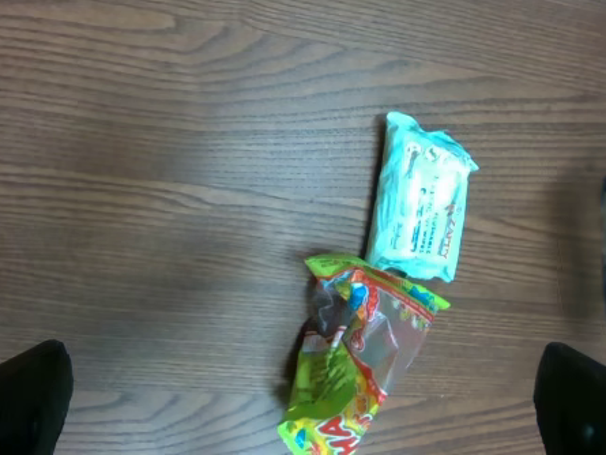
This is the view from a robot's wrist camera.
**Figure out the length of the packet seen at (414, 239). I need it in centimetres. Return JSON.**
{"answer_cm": 11.3}

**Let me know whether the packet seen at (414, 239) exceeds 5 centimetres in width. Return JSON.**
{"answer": true}

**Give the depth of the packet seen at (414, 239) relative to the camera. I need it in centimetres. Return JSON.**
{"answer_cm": 34.1}

